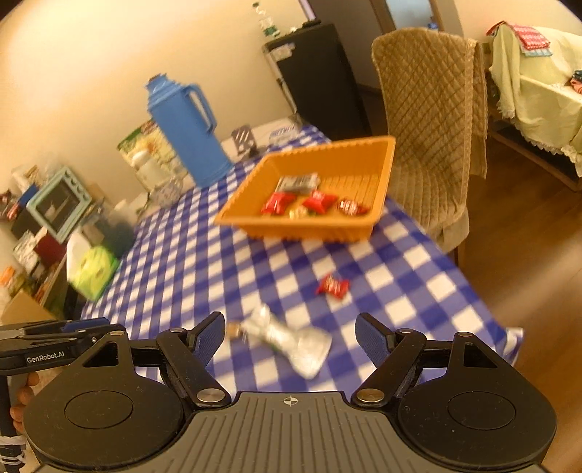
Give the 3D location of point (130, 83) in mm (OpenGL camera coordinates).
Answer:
(-822, 863, -1018)

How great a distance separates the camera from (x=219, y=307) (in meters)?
0.397

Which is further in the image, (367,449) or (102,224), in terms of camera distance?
(102,224)

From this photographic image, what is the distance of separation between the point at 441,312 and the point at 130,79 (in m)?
1.554

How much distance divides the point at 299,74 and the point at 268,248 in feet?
2.870

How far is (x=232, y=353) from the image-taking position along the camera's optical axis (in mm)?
333

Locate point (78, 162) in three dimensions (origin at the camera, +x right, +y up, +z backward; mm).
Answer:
(-1254, 532, -1183)

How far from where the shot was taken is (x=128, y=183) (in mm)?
1383

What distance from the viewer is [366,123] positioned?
1118 millimetres

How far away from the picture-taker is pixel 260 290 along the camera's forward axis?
1.276 feet

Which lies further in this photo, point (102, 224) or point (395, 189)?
point (395, 189)

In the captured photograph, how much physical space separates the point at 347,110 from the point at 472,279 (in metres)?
0.922

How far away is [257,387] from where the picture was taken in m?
0.287

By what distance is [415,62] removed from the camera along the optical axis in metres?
0.604

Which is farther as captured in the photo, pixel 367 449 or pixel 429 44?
pixel 429 44

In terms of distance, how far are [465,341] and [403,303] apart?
0.739 ft

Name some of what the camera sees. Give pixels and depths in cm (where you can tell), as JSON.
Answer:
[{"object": "small red packet", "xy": [333, 285], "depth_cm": 32.4}, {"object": "orange plastic tray", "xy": [381, 171]}, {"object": "crumpled silver foil wrapper", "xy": [291, 339], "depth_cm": 29.1}]

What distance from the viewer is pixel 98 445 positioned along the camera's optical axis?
3.3 cm
